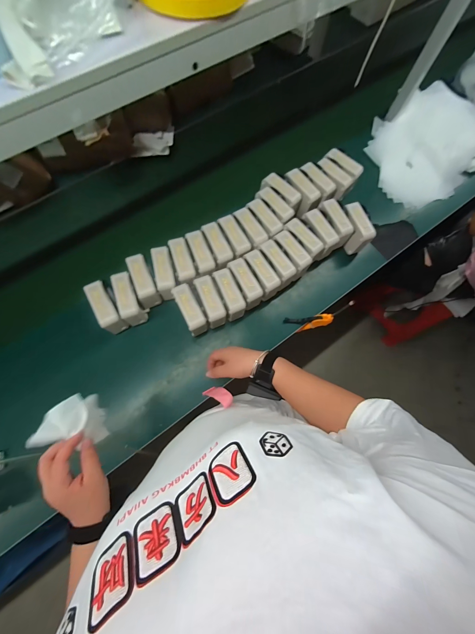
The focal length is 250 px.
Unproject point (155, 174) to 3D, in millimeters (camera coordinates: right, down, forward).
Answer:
(-302, -523, 915)

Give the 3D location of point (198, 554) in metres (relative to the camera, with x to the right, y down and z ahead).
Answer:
(-0.031, 0.184, 0.193)

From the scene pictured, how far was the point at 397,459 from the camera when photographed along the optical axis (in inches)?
9.53

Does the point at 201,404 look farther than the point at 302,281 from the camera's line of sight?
No

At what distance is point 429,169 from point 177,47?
0.889 meters

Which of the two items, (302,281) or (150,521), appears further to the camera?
(302,281)

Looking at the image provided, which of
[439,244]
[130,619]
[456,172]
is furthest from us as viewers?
[439,244]

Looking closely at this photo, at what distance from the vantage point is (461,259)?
2.886 ft

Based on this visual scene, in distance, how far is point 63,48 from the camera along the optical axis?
33.6 centimetres

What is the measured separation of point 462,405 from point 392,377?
32.7 cm

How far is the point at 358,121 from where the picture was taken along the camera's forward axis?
36.37 inches

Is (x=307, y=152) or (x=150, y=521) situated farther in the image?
(x=307, y=152)

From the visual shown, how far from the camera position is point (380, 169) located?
0.886 m

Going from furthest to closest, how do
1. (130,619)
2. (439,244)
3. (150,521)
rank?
1. (439,244)
2. (150,521)
3. (130,619)

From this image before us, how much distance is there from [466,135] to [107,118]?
1.172m

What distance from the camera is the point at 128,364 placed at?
2.480 feet

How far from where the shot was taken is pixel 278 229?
2.286ft

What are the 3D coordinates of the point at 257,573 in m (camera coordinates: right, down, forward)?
(0.013, 0.174, 0.169)

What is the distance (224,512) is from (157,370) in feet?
2.040

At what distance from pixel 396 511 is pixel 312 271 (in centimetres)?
67.5

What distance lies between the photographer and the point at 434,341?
1.335 metres

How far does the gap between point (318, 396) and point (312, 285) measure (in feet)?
1.397

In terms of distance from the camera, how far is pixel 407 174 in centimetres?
86.9
